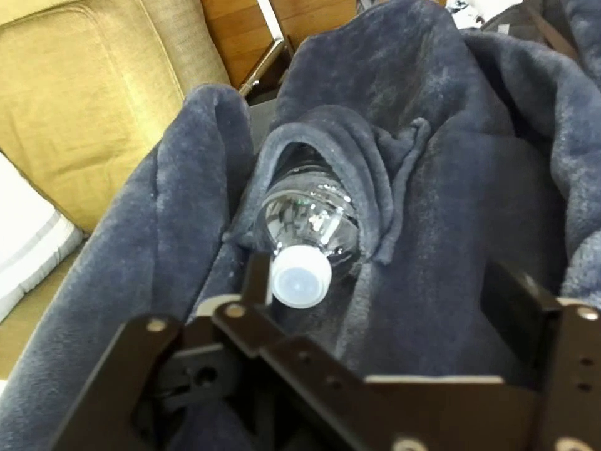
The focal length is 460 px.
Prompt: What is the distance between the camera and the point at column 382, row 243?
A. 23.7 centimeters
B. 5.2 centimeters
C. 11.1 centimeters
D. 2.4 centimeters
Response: A

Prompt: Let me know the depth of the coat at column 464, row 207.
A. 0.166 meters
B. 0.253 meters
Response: B

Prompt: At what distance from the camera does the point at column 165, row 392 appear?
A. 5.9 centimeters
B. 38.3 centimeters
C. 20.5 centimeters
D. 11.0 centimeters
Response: D

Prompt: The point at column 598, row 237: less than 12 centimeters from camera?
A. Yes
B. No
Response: B

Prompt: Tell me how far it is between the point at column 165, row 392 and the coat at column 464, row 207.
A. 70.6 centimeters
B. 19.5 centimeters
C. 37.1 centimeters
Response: B

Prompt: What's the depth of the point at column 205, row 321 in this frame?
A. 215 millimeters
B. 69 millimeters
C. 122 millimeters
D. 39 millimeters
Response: C

